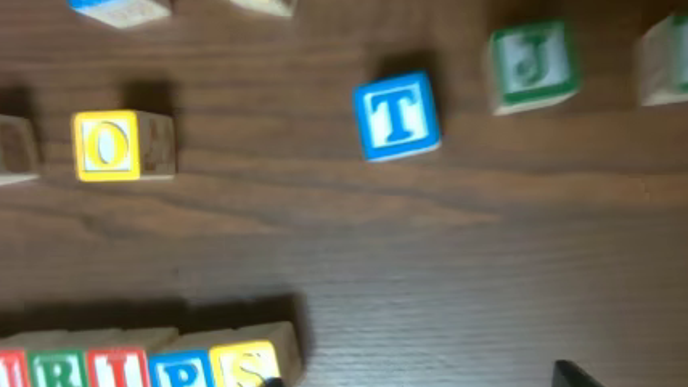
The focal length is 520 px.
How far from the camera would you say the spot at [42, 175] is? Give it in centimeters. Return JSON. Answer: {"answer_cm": 28.3}
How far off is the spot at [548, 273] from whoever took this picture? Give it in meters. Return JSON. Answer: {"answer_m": 0.230}
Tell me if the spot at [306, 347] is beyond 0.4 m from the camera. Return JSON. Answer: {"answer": false}
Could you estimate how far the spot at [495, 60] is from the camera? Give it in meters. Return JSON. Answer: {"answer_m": 0.204}
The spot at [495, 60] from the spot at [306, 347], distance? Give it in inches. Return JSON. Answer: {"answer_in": 6.3}
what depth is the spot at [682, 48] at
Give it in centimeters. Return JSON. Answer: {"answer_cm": 18.7}
